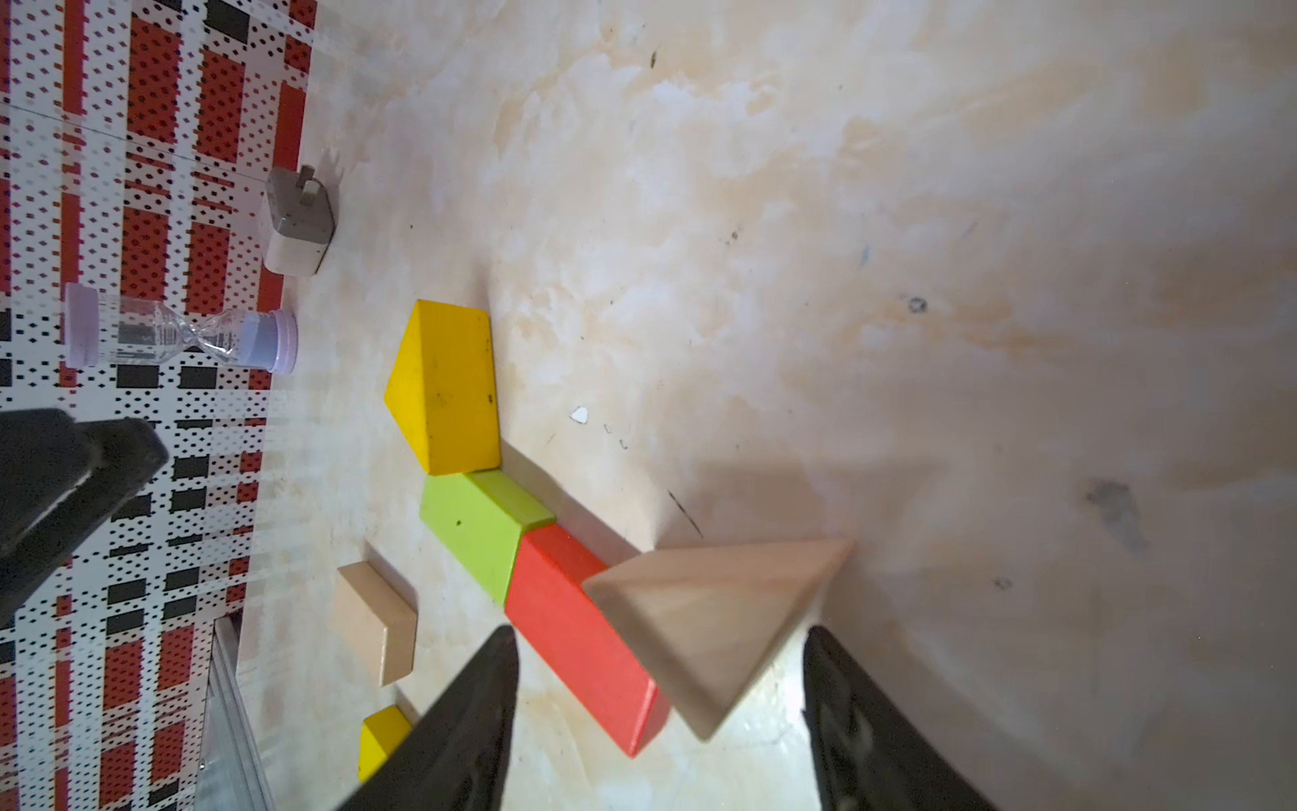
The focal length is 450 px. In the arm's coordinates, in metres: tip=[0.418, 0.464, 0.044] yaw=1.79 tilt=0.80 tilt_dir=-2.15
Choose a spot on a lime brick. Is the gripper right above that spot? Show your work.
Lime brick: at (484, 526)
Where the gripper would land: (654, 658)
Offset right in the image ≈ -0.083 m
Offset up in the image ≈ 0.014 m
Image right, in the arm's axes = (cos(yaw), sin(yaw)) = (cos(1.79), sin(1.79)) = (-0.217, 0.976)
Image up, in the arm's axes = (-sin(yaw), cos(yaw)) = (-0.976, -0.217)
Move = offset right · image right + offset up · image up = -0.083 · (-0.217, 0.976) + 0.014 · (-0.976, -0.217) = (0.004, -0.084) m
New position = tip + move = (0.418, 0.464) + (0.004, -0.084) = (0.422, 0.380) m
Length of the move = √(0.004² + (-0.084)²) = 0.084 m
Lined up (within 0.02 m)? 0.084 ≥ 0.02, so no
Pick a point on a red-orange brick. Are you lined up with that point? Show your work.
Red-orange brick: at (583, 632)
Where the gripper would land: (654, 658)
Offset right in the image ≈ -0.035 m
Offset up in the image ≈ -0.007 m, ignoring height (the point only appears above the landing spot because of the viewpoint)
Image right, in the arm's axes = (cos(yaw), sin(yaw)) = (cos(1.79), sin(1.79)) = (-0.217, 0.976)
Image up, in the arm's axes = (-sin(yaw), cos(yaw)) = (-0.976, -0.217)
Move = offset right · image right + offset up · image up = -0.035 · (-0.217, 0.976) + (-0.007) · (-0.976, -0.217) = (0.014, -0.033) m
New position = tip + move = (0.418, 0.464) + (0.014, -0.033) = (0.432, 0.431) m
Length of the move = √(0.014² + (-0.033)²) = 0.036 m
Lined up (within 0.02 m)? 0.036 ≥ 0.02, so no
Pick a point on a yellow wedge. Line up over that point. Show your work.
Yellow wedge: at (445, 387)
Where the gripper would land: (654, 658)
Offset right in the image ≈ -0.095 m
Offset up in the image ≈ 0.059 m
Image right, in the arm's axes = (cos(yaw), sin(yaw)) = (cos(1.79), sin(1.79)) = (-0.217, 0.976)
Image up, in the arm's axes = (-sin(yaw), cos(yaw)) = (-0.976, -0.217)
Move = offset right · image right + offset up · image up = -0.095 · (-0.217, 0.976) + 0.059 · (-0.976, -0.217) = (-0.037, -0.106) m
New position = tip + move = (0.418, 0.464) + (-0.037, -0.106) = (0.381, 0.358) m
Length of the move = √((-0.037)² + (-0.106)²) = 0.112 m
Lined up to begin with (within 0.02 m)? 0.112 ≥ 0.02, so no
